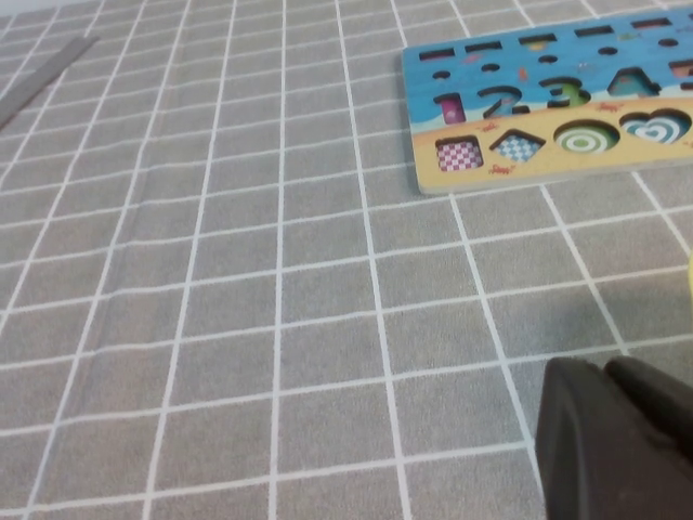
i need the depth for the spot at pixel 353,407 The camera is 10.5 inches from the spot at pixel 353,407.
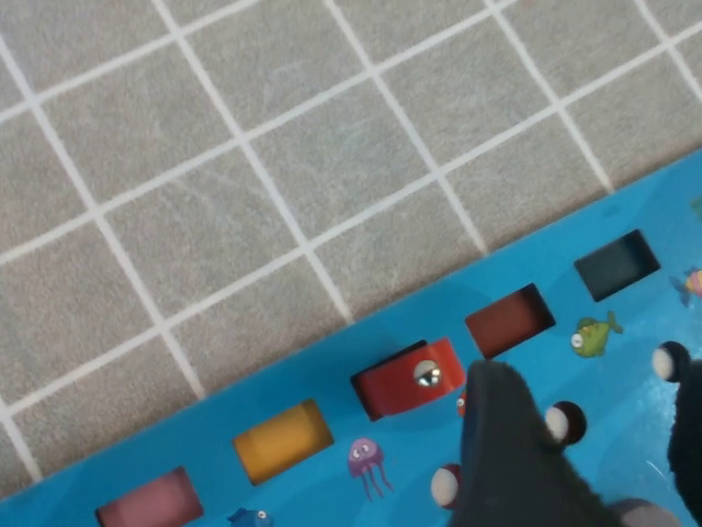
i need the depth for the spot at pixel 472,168 The camera is 8.4 inches from the spot at pixel 472,168.
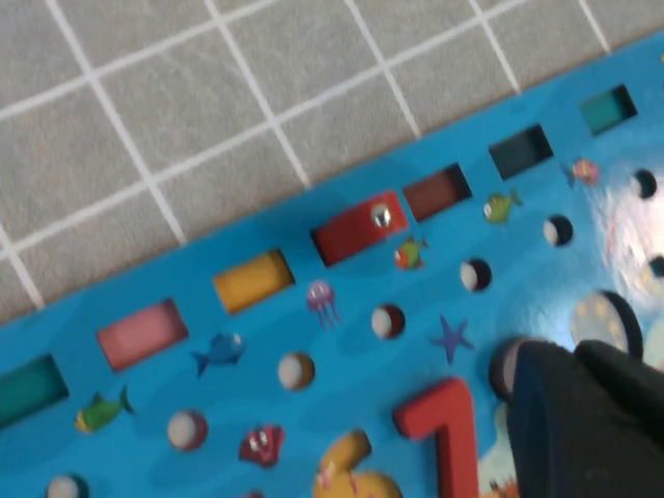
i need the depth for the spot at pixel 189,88 The camera is 8.7 inches from the spot at pixel 189,88.
